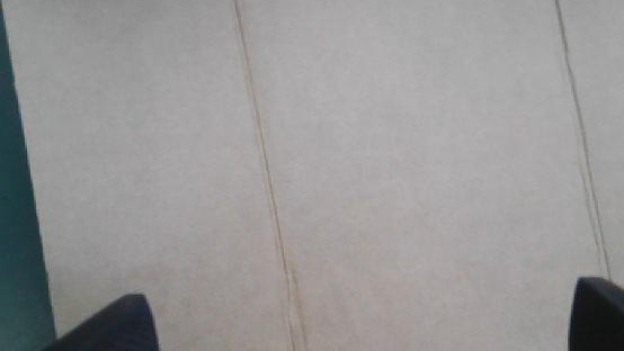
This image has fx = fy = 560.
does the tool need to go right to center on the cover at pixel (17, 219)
No.
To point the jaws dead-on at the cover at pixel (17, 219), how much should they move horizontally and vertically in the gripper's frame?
Left by 0.155 m, then down by 0.036 m.
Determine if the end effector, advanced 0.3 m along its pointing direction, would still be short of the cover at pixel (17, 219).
No.
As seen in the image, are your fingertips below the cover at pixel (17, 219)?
Yes.
